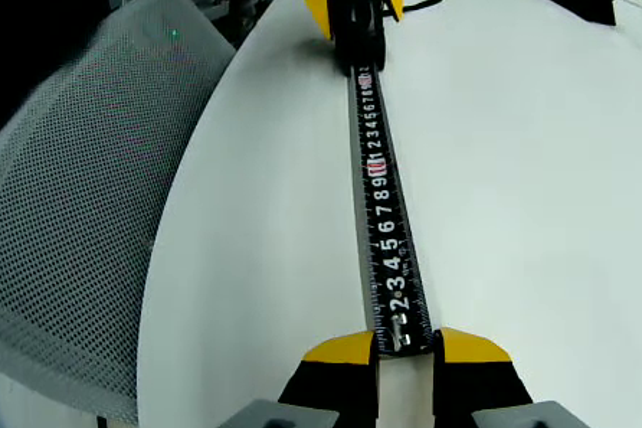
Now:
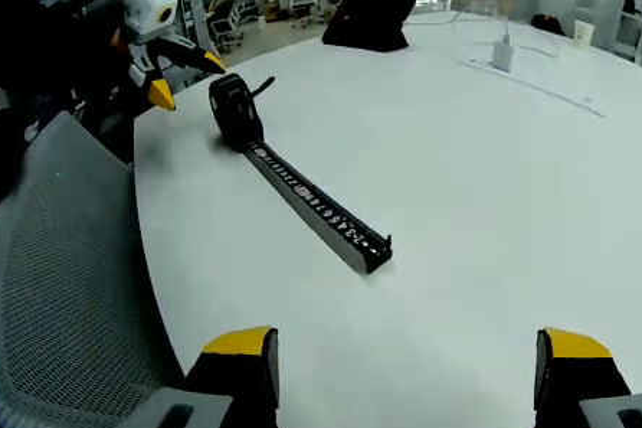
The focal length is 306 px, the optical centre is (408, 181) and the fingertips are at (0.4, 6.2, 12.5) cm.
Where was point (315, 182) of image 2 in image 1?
[399, 156]
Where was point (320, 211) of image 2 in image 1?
[376, 201]
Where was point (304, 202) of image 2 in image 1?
[365, 180]
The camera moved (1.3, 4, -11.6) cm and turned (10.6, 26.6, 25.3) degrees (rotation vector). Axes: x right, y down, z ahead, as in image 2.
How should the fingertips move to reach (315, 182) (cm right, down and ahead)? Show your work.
Same point in image 1: (399, 156)
Lens distortion: small
Without the rotation = (399, 156) rotated by (-10.6, -26.6, -25.3) degrees = (249, 254)
Parallax in y = 254 − 182 = 72 px
Pixels from centre = 254 − 181 = 73 px
Depth = (focal length × move down − pixels from centre × move ahead) ÷ parallax = (306 × 4 − 73 × (-11.6)) ÷ 72 = (1224 − (-846.8)) ÷ 72 = 2070.8 ÷ 72 = 28.8 cm
Right of the camera ≈ -9.0 cm
Down from the camera ≈ 0.1 cm
Offset = (right, down, depth) − fingertips = (-9.0, 0.1, 28.8) − (0.4, 6.2, 12.5) = (-9.4, -6.1, 16.3) cm
If I closed now, would that point be between the fingertips? no
